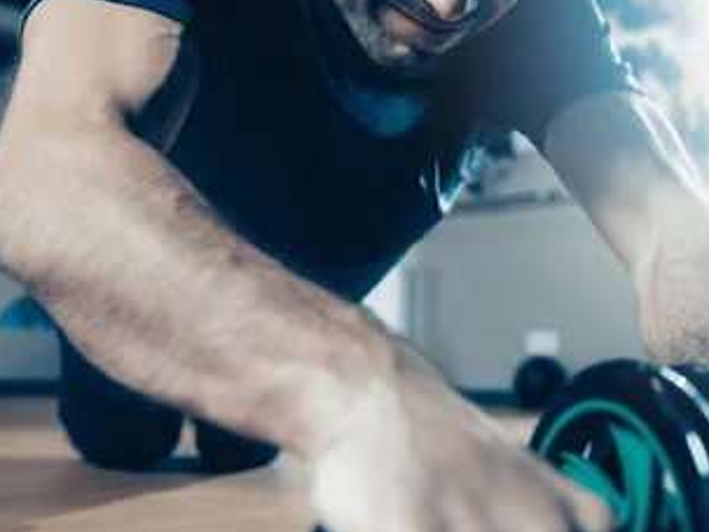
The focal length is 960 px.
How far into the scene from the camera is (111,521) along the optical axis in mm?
1079

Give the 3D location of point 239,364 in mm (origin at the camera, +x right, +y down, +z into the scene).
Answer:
(-56, 48, 488)

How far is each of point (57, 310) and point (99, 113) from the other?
16cm

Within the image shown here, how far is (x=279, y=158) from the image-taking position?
44.7 inches

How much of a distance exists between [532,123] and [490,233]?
2194 mm

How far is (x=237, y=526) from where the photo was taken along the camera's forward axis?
3.43 ft

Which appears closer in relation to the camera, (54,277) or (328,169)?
(54,277)

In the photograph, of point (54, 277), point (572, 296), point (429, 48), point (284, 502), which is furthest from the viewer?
point (572, 296)

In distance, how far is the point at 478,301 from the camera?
11.1 feet

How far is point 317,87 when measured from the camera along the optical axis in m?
1.09

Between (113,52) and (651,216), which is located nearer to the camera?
(113,52)

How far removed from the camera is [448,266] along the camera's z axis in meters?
3.48

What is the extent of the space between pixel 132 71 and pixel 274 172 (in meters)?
0.40

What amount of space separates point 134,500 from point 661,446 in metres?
0.94

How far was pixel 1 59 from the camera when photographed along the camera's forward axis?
453cm

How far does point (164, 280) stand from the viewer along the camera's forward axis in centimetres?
54

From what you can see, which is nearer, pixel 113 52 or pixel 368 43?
pixel 113 52

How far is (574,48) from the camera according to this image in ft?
3.81

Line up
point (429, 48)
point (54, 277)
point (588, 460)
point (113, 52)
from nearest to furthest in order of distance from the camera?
point (588, 460)
point (54, 277)
point (113, 52)
point (429, 48)

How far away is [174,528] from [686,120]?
2.34 meters

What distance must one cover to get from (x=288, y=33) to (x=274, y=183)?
0.59 ft

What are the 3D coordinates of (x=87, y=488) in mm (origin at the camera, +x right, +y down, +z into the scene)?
(-352, 296, 1348)

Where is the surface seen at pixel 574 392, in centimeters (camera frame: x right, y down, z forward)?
(11, 6, 47)
